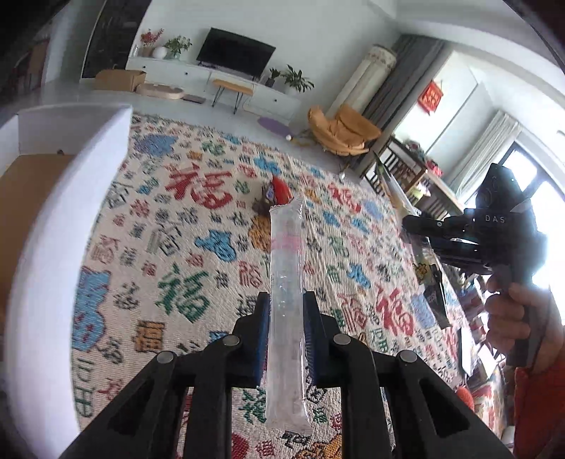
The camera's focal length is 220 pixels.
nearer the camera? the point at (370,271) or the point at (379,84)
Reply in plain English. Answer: It's the point at (370,271).
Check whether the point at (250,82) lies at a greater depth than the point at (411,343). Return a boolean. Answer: True
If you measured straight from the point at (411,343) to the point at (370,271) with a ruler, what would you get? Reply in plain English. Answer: It's about 0.6 feet.
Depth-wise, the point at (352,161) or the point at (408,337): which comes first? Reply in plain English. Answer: The point at (408,337), by the look of it.
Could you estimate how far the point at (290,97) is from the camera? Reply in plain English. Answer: The point at (290,97) sits about 7.4 feet away.
